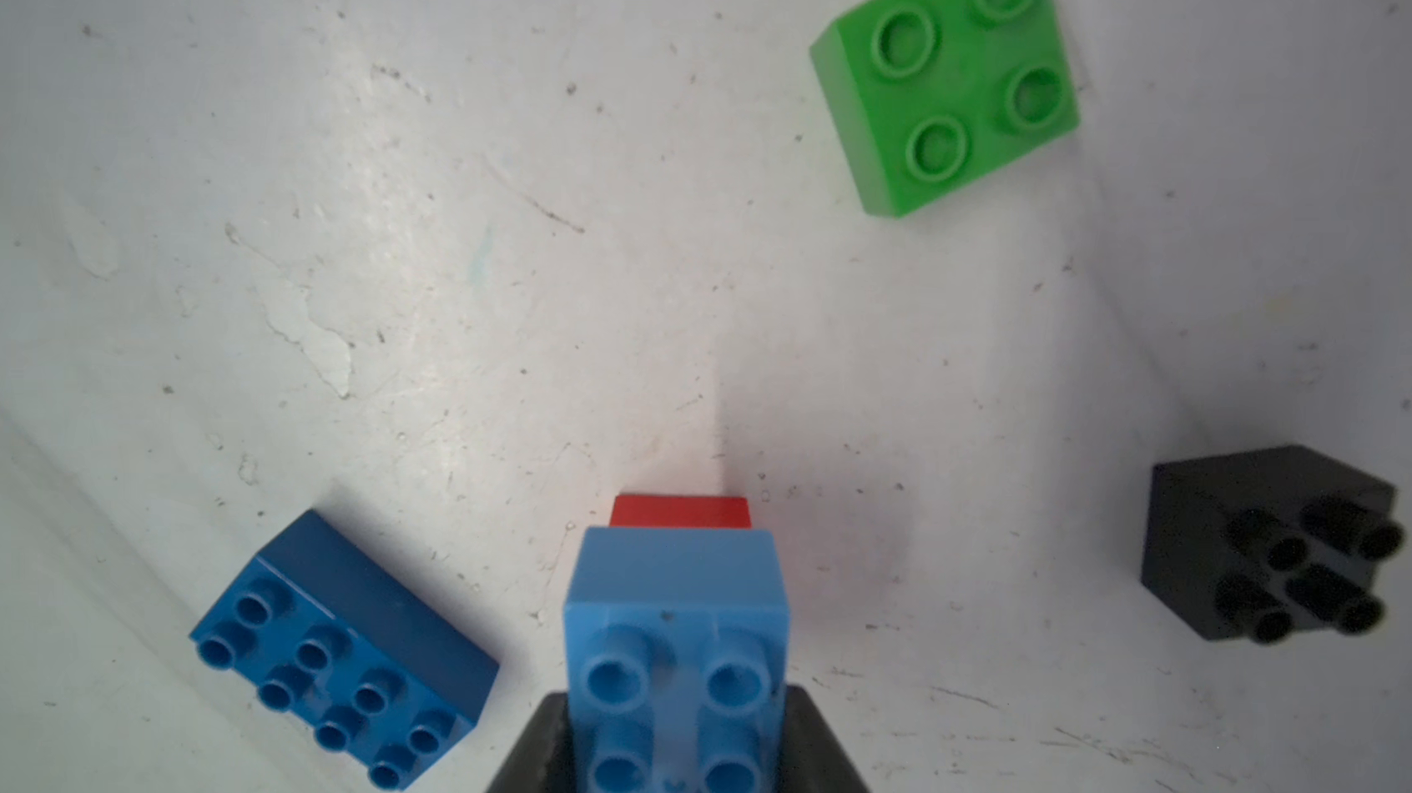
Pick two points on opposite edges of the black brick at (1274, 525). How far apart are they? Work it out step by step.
Actual span ≈ 4.0 cm
Opposite edges: (1265, 643), (1281, 446)
Apparent span = √((1281 - 1265)² + (643 - 446)²) = 198 px
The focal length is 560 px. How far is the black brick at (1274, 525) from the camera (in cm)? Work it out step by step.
Distance from the camera = focal length · actual span / apparent span = 560 · 4.0 / 198 = 11.3 cm
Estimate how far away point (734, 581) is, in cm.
7.7
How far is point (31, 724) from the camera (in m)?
0.171
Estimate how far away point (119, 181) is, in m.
0.119
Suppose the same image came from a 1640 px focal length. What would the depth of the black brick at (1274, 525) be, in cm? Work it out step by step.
Distance from the camera = focal length · actual span / apparent span = 1640 · 4.0 / 198 = 33.1 cm
